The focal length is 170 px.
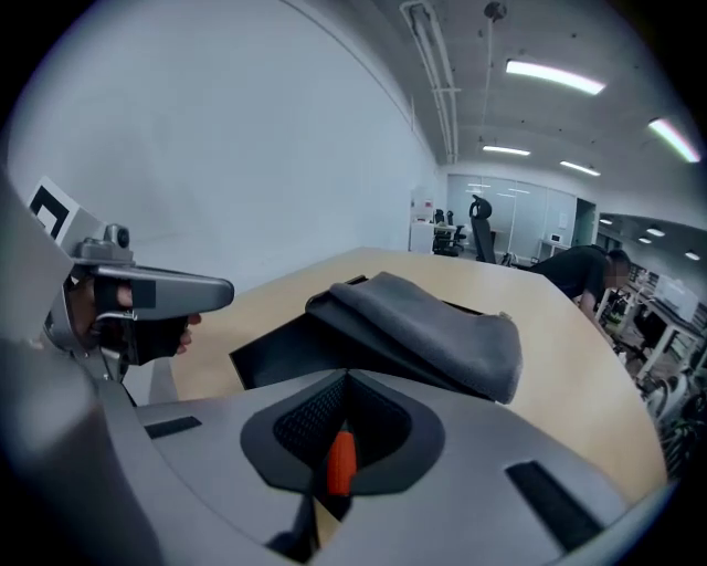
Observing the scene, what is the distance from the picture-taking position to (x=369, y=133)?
0.916 m

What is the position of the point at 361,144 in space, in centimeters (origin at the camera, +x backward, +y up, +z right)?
(-87.5, 88.8, 5.5)

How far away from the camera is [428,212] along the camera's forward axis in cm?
189.6

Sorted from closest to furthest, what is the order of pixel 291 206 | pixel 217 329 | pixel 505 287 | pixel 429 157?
pixel 217 329 < pixel 505 287 < pixel 291 206 < pixel 429 157

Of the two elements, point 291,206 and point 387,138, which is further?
point 387,138

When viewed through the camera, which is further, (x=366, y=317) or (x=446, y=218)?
(x=446, y=218)

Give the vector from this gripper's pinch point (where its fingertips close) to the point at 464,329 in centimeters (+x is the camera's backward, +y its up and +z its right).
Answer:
(-5.2, 0.3, 12.8)

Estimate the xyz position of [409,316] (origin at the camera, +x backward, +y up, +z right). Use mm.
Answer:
(-185, -37, 65)

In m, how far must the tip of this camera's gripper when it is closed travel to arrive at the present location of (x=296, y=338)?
0.142

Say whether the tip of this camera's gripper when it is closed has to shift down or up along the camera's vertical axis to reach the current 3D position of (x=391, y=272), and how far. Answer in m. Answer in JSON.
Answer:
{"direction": "up", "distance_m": 0.095}

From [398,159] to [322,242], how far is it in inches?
51.91

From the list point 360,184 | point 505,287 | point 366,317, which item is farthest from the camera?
point 360,184

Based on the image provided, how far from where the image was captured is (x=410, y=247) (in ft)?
6.978

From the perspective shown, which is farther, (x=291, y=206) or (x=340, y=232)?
(x=340, y=232)

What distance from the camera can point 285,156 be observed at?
1.696 feet

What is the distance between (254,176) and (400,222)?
5.050 feet

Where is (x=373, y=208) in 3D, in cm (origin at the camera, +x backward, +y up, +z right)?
(-116.4, 56.1, 15.4)

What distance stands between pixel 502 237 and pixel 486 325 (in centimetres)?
511.2

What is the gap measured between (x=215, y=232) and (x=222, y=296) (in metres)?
0.450

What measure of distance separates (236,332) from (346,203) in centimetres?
83.0

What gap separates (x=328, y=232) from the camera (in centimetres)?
81.9

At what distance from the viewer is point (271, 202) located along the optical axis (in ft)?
1.736

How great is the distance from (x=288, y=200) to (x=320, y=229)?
0.215 metres

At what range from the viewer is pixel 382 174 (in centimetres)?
117.8

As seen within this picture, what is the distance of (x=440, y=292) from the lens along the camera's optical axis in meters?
0.424

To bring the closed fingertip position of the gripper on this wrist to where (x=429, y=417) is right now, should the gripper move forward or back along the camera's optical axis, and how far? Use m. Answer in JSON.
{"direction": "back", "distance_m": 0.055}

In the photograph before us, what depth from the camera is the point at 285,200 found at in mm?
576
